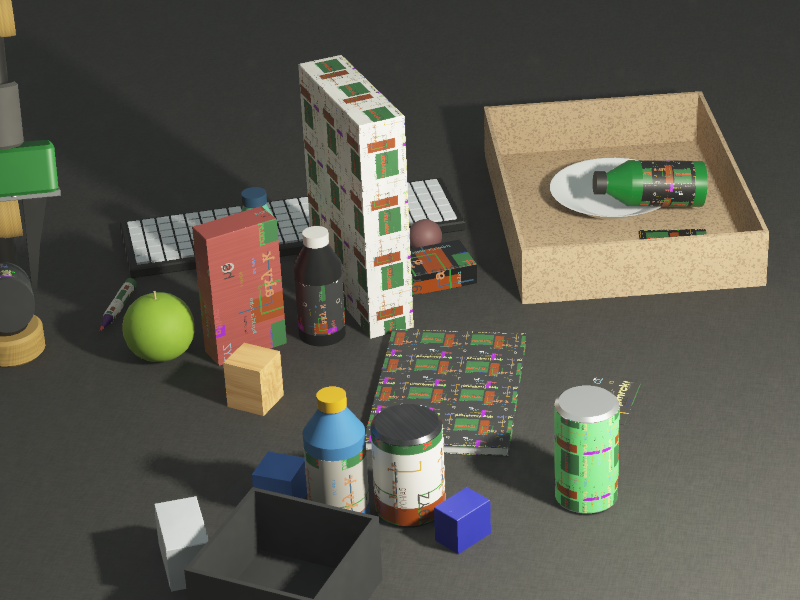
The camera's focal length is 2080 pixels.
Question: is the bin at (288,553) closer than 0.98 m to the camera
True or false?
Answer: False.

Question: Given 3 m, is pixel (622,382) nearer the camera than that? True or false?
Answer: True.

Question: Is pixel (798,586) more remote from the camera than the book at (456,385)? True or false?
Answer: False.

